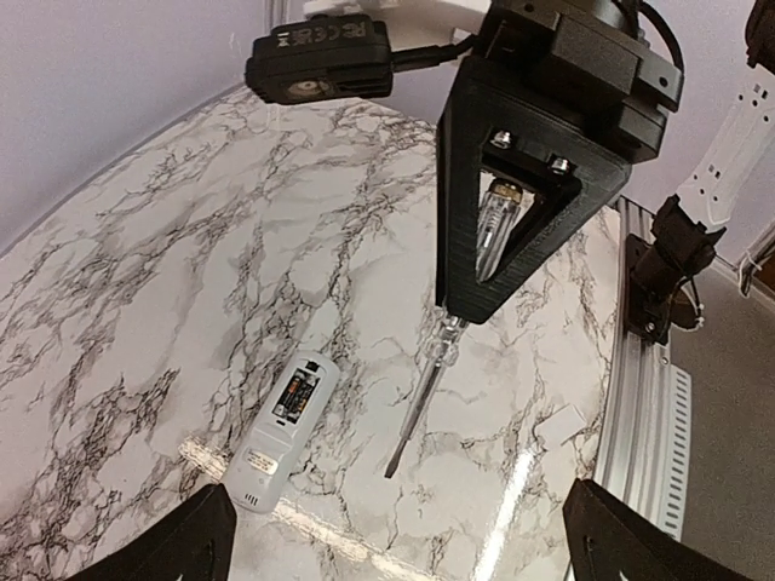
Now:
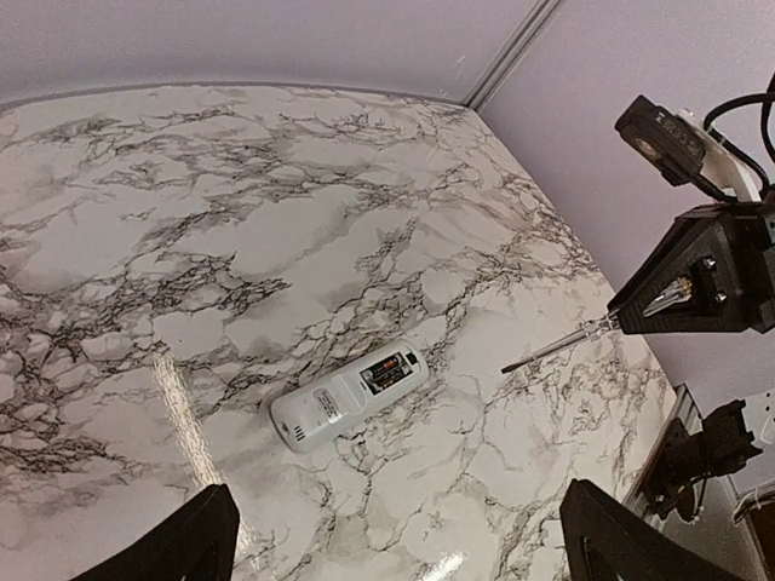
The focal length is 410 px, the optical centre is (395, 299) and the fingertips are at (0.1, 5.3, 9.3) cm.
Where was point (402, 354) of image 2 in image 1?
[302, 368]
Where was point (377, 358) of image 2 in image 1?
[281, 388]
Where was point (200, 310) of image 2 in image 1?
[124, 444]
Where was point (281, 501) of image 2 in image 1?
[277, 559]
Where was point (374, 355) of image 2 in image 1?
[279, 385]
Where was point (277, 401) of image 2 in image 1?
[221, 481]
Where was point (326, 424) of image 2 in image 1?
[268, 477]
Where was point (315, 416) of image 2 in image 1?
[254, 477]
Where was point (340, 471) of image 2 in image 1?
[310, 504]
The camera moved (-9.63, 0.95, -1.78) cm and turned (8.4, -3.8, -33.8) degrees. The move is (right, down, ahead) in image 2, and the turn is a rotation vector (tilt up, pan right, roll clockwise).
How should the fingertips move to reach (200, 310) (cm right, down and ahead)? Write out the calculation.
Match in image 1: (124, 444)
Lens distortion: too large to triangulate
Estimated depth ≈ 29.9 cm
Right of the camera ≈ -15.4 cm
Down from the camera ≈ 0.9 cm
Offset = (right, down, depth) − fingertips = (-15.4, 0.9, 29.9) − (0.1, 5.3, 9.3) = (-15.5, -4.4, 20.6) cm
Is that point where the fingertips would close? no
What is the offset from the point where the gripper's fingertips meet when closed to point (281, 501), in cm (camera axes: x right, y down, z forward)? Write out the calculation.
Match in image 1: (277, 559)
Lens distortion: too large to triangulate
Estimated depth ≈ 25.3 cm
Right of the camera ≈ -7.9 cm
Down from the camera ≈ 14.1 cm
Offset = (right, down, depth) − fingertips = (-7.9, 14.1, 25.3) − (0.1, 5.3, 9.3) = (-8.0, 8.8, 16.0) cm
Is that point where the fingertips would close? no
